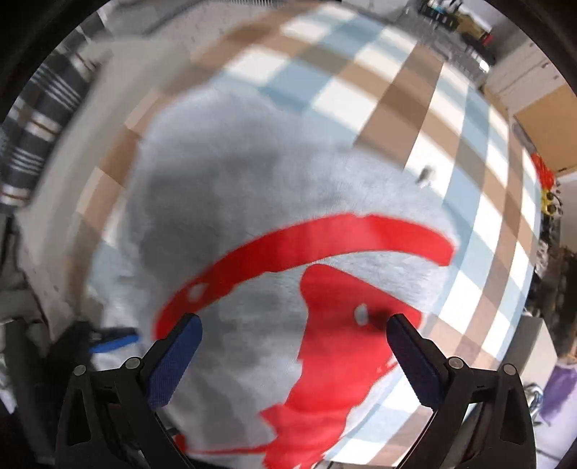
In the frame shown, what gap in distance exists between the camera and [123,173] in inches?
5.86

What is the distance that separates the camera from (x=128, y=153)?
14.9cm

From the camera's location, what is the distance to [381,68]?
15.8cm

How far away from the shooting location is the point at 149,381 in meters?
0.05

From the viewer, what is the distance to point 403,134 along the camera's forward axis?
15.4cm
